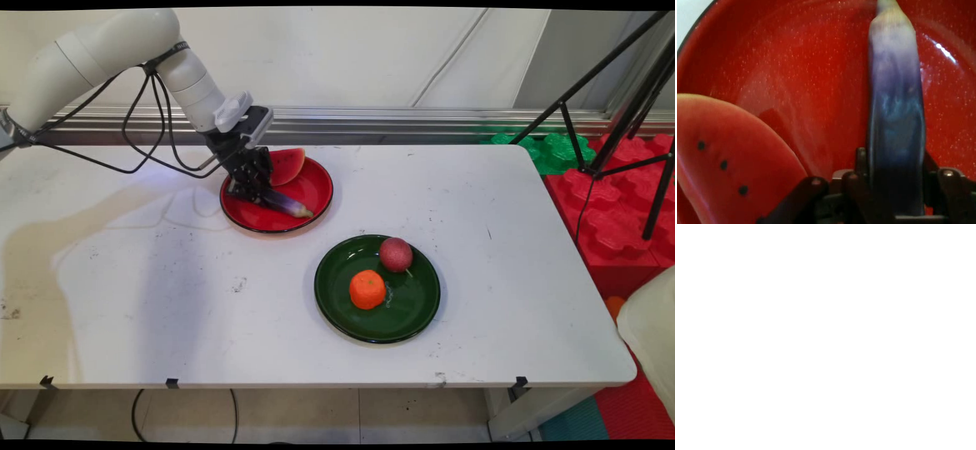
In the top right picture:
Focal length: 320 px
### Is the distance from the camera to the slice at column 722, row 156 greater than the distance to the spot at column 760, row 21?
No

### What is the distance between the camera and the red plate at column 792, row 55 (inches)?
Around 8.8 inches

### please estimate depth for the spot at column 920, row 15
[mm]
Around 206 millimetres

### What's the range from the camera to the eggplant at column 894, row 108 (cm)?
Around 17.4 centimetres

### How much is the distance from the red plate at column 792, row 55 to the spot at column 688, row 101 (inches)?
Around 3.4 inches

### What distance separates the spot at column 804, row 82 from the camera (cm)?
Around 22.2 centimetres

